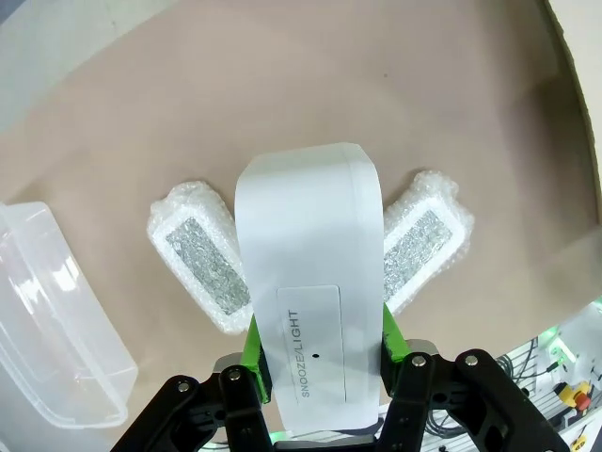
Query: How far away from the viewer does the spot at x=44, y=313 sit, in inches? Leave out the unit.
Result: 16.9
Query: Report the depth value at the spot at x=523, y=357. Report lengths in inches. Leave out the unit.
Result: 24.1
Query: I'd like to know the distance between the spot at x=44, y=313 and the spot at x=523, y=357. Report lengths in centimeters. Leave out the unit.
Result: 94.5
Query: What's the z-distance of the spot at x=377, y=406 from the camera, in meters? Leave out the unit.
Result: 0.135
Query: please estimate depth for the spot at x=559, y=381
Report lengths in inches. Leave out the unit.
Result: 24.0
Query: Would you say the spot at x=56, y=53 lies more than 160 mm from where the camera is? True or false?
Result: true
